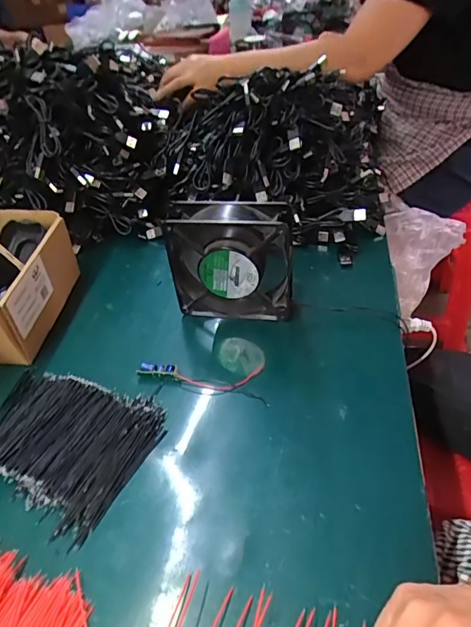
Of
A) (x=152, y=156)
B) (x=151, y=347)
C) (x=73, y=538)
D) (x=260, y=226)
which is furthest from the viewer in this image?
(x=152, y=156)

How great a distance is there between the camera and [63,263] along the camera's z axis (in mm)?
519

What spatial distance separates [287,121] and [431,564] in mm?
458

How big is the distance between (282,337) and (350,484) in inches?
6.96

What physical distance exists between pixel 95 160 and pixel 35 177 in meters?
0.08

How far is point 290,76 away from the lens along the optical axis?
0.52 meters

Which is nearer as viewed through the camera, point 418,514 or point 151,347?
point 418,514

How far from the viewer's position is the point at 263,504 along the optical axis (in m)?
0.33

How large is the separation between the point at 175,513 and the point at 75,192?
412mm

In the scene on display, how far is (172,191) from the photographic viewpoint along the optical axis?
623 millimetres

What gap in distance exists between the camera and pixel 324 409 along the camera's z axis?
1.266 ft

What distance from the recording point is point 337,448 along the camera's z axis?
360 mm

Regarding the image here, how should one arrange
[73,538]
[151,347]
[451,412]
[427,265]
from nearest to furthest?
[73,538] → [151,347] → [451,412] → [427,265]

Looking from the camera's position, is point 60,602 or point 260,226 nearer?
point 60,602

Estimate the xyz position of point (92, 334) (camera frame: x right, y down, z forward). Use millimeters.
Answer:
(-157, 23, 485)

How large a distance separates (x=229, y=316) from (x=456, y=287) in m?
0.96

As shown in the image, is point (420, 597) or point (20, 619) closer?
point (420, 597)

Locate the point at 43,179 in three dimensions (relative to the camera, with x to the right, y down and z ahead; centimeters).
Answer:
(-22.7, -15.8, 52.6)

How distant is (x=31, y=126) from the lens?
54.5cm

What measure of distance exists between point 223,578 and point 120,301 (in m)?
0.32

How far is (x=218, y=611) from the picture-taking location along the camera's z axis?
280 mm

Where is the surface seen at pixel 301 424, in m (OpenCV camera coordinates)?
(0.056, 0.095, 0.377)

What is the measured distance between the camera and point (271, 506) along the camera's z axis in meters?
0.33
